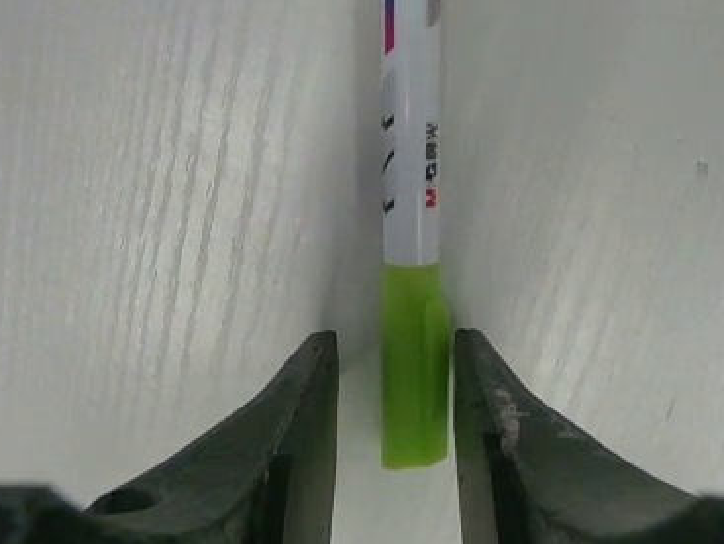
Depth estimate for the white marker pen seen at (413,73), please. Report lengths in centimetres.
Answer: around 13.5 cm
Can you tell how much farther the camera is from the spot at (542,8) than from the spot at (193,489)? Report lengths in centimetres.
Answer: around 5.5 cm
The spot at (116,431) is how far from the camera? Report lengths in centimetres.
Answer: around 15.8 cm
What distance separates the spot at (177,495) from the camera? Report lengths in centimetres.
Answer: around 7.7 cm
Estimate depth: the spot at (422,169). Report lengths in centimetres.
Answer: around 13.7 cm
